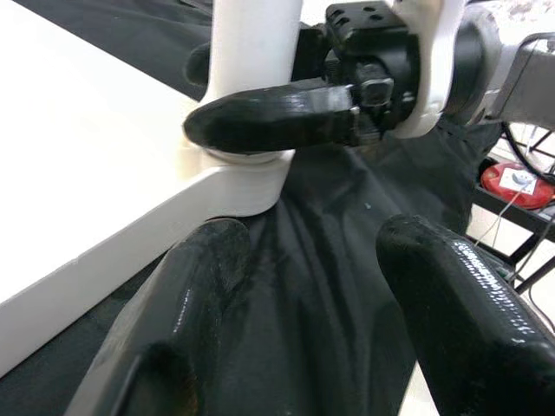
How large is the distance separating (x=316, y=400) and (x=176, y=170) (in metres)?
0.123

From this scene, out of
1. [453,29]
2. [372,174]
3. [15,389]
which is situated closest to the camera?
[15,389]

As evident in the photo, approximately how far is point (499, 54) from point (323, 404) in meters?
0.165

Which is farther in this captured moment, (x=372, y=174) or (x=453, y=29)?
(x=372, y=174)

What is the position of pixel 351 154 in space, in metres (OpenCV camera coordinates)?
(0.053, -0.038, 0.253)

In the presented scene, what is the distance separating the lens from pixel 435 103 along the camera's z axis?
0.476 ft

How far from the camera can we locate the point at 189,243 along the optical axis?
80 mm

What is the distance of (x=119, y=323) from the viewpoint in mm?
63

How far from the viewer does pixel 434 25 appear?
0.439 ft

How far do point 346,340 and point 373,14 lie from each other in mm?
137

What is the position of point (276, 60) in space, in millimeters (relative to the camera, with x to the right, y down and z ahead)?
(-1, -58, 139)

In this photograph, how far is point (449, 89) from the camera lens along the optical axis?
0.155m

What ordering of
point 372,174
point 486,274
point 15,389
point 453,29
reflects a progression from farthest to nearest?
point 372,174 > point 453,29 > point 15,389 > point 486,274

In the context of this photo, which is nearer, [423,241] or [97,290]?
[423,241]

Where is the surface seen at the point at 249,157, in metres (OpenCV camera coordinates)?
(-0.012, -0.022, 0.153)

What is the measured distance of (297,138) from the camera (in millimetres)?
134

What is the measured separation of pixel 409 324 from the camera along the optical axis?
8.0 centimetres

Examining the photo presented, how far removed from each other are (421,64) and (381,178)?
11.1 centimetres

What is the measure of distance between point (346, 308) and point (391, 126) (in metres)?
0.083

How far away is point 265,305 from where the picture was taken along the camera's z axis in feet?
0.503

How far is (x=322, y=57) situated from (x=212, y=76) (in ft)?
0.184

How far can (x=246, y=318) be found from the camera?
146mm

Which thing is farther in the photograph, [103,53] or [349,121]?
[103,53]
